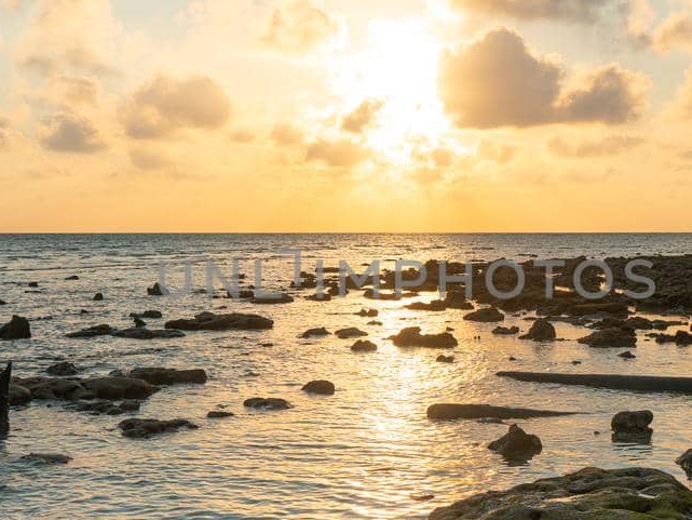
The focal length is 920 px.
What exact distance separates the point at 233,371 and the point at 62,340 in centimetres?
1189

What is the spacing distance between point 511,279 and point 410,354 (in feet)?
130

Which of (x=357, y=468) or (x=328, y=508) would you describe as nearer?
(x=328, y=508)

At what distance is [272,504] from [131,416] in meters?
8.42

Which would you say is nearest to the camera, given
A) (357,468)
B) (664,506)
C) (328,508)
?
(664,506)

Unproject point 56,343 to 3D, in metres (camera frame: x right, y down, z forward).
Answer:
(-11.17, 3.27, 36.26)

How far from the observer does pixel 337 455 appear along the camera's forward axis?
1641 centimetres

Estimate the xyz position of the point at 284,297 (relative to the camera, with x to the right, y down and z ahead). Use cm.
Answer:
(-384, 247, 5861)

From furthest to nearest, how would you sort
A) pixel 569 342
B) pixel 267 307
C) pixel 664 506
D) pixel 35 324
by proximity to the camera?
pixel 267 307 > pixel 35 324 > pixel 569 342 > pixel 664 506

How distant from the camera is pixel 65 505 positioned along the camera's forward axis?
13.6 metres

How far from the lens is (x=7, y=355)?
32.4 meters

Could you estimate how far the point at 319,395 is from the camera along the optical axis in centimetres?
2333

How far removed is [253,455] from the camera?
1658 cm

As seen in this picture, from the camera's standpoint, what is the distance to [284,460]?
16184 millimetres

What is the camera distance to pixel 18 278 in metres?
80.3

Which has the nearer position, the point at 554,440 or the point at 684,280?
the point at 554,440

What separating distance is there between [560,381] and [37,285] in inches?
2134

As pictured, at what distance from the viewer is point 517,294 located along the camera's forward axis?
181 feet

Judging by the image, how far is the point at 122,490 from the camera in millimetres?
14352

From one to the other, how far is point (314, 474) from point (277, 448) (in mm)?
2297

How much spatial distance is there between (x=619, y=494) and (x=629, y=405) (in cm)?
947

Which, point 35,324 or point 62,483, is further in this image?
point 35,324

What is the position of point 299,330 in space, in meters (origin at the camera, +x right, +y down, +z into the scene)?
(-2.00, 3.14, 40.54)
